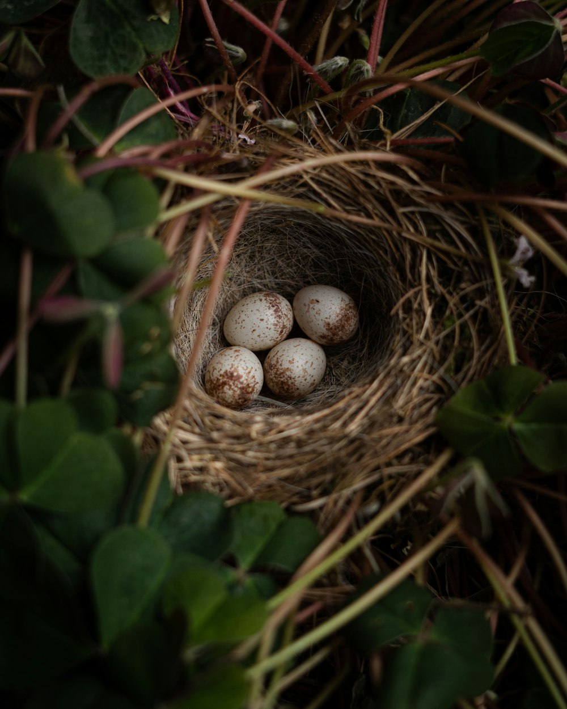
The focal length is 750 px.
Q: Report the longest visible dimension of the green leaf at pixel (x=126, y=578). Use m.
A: ~0.028 meters.
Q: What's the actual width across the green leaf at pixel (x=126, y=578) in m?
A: ~0.017 meters.
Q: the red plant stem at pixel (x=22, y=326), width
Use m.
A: ~0.002 meters.
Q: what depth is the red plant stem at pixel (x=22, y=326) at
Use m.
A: ~0.175 meters.
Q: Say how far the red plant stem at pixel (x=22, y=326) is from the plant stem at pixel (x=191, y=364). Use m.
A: ~0.043 meters.
